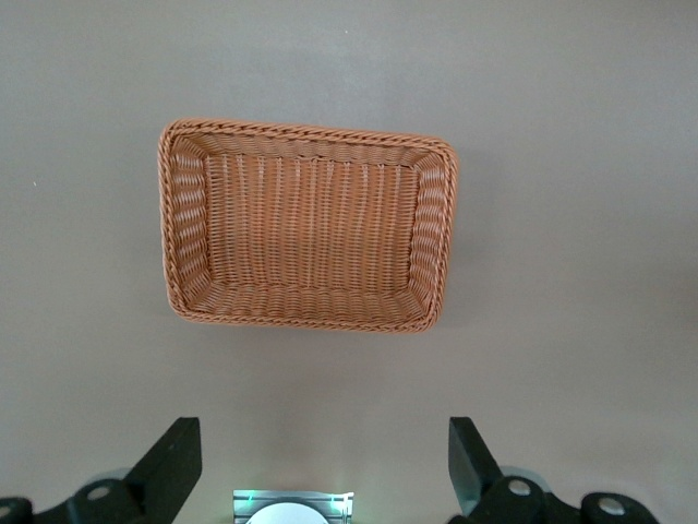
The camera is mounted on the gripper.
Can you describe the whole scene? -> A rectangular brown woven basket sits empty on a smooth grey surface, seen from above. Two black gripper fingers reach in from the bottom corners, and between them at the bottom edge is a pale, rounded object in front of a shiny strip with a greenish glow. Nothing else is on the surface.
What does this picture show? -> It shows an empty brown woven basket on a plain grey surface, with parts of a black gripper at the bottom edge.
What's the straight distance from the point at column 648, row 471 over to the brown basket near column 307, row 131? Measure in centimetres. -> 77.0 cm
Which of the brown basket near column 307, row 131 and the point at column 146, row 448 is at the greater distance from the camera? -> the point at column 146, row 448
